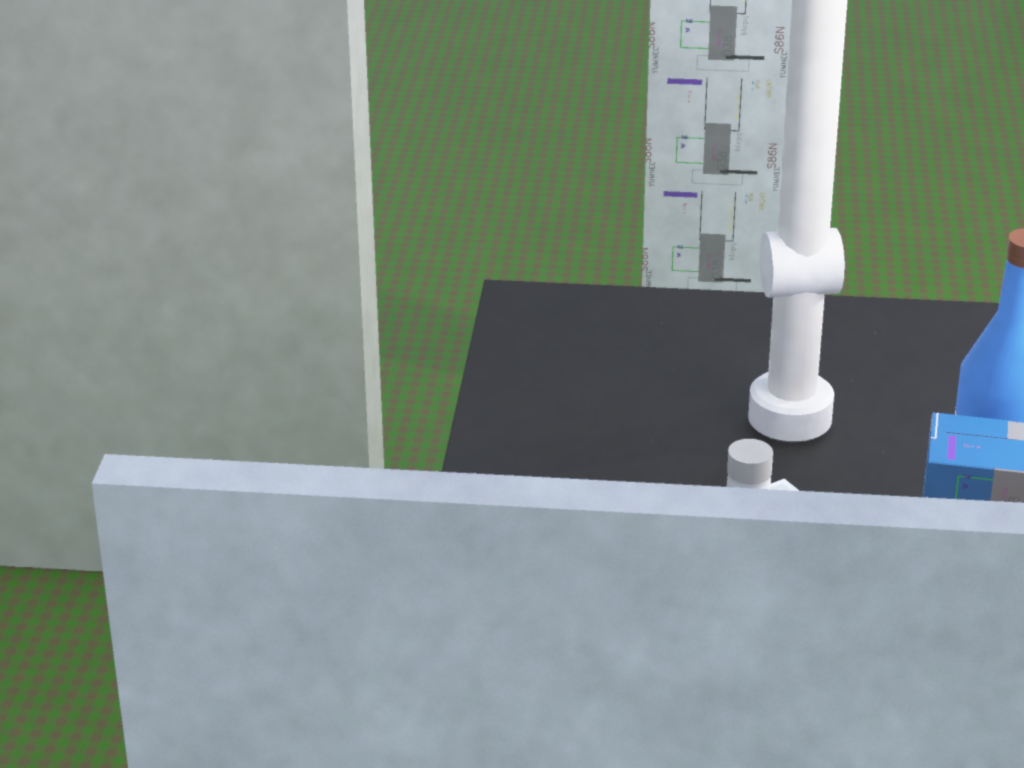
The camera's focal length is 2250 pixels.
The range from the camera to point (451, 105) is 4.04 m.
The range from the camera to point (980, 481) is 1.57 m.
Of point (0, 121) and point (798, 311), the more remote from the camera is point (0, 121).
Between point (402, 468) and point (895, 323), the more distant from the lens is point (402, 468).
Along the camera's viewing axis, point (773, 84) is 2.89 m out.
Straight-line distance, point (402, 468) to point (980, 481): 1.58 m.
